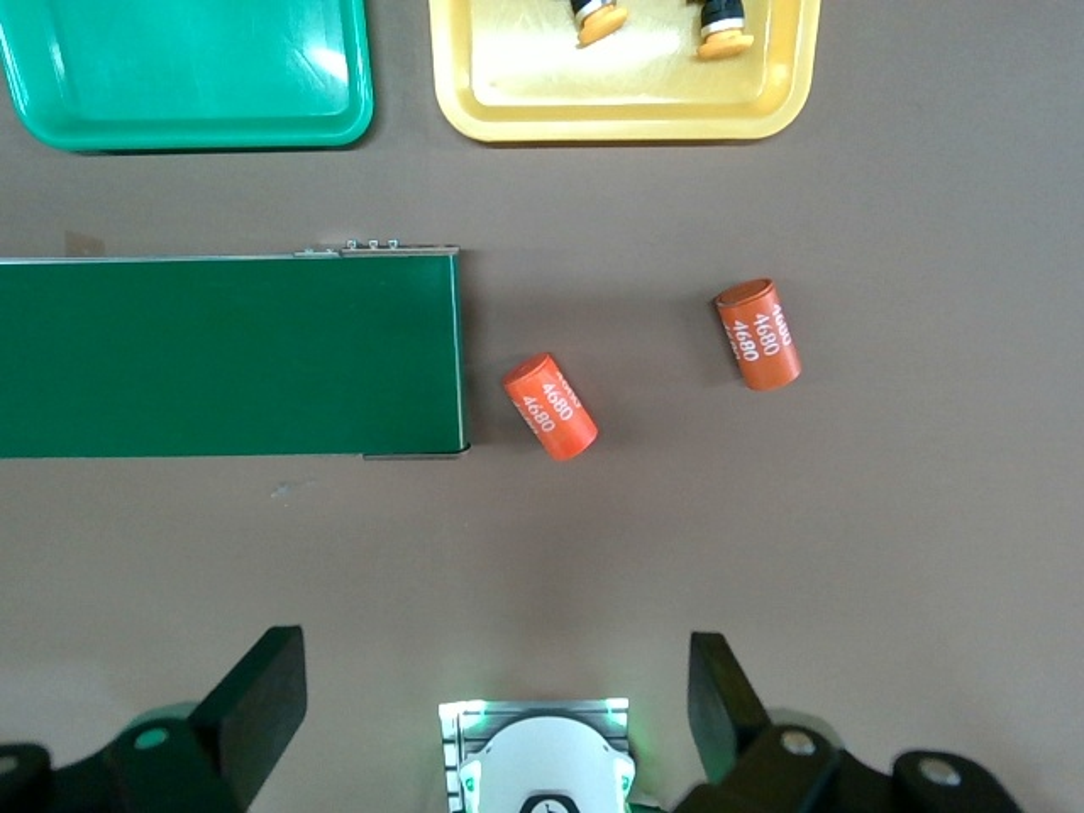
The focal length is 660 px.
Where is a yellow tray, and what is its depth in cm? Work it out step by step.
Pixel: (508, 102)
Endpoints: (434, 71), (812, 71)
Span in pixels = 812 - 434 = 378 px
Actual span ≈ 26.6 cm
Depth = focal length * actual span / span in pixels = 660 * 26.6 / 378 = 46.4 cm
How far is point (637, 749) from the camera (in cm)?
71.4
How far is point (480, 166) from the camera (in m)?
0.502
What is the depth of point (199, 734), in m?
0.112
